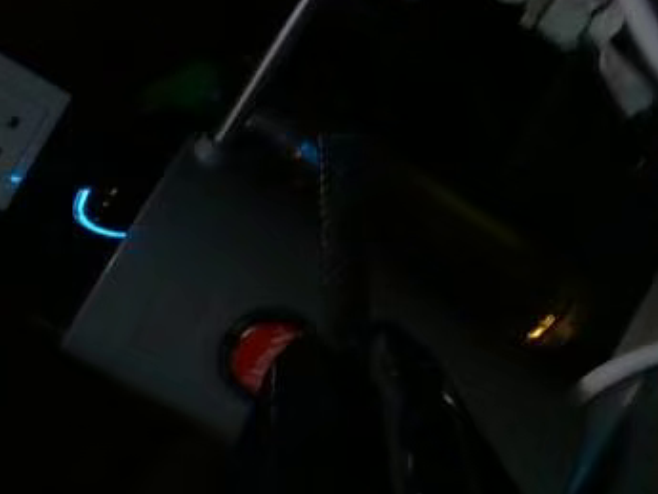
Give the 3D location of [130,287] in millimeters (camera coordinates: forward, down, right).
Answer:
(348, 18, -90)

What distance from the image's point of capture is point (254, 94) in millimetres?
401

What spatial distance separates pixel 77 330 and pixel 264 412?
0.279 metres

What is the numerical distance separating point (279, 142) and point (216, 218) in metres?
0.061

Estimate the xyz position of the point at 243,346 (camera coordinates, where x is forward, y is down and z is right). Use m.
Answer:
(0.357, 0.046, -0.040)

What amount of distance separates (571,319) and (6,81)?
37.6 cm

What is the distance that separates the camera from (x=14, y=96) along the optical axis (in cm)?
48.9

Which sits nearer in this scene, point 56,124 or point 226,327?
point 226,327

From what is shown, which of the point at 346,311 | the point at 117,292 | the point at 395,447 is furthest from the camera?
the point at 117,292

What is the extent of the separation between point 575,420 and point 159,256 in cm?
22.7

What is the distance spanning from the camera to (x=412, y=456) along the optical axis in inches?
3.01

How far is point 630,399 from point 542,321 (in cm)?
6.2

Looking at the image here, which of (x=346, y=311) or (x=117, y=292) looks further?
(x=117, y=292)

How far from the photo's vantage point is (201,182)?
36.0 cm

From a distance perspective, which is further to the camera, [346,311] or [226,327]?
[226,327]

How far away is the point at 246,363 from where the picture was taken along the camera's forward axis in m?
0.355

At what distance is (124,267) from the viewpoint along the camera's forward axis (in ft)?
1.142

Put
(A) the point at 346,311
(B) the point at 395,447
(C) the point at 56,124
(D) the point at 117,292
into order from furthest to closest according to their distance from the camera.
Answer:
(C) the point at 56,124
(D) the point at 117,292
(A) the point at 346,311
(B) the point at 395,447

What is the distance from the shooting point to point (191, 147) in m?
0.365

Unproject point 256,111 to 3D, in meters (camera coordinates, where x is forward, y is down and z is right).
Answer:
(0.401, -0.070, -0.038)

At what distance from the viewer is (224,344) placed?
35.7 cm

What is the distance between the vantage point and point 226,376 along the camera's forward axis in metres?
0.354

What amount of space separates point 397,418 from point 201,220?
285mm
